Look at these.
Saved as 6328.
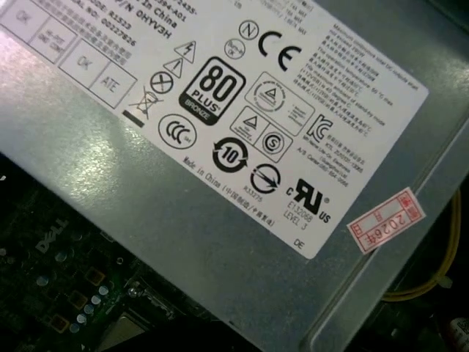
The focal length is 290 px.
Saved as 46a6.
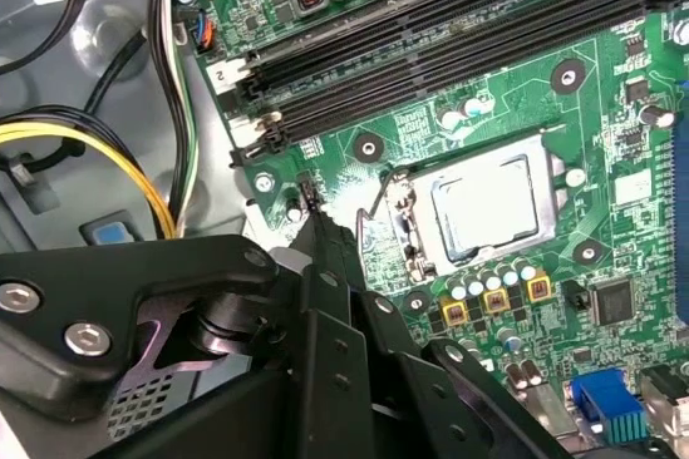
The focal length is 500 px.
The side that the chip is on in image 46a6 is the right.
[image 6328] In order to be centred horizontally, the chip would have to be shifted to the right.
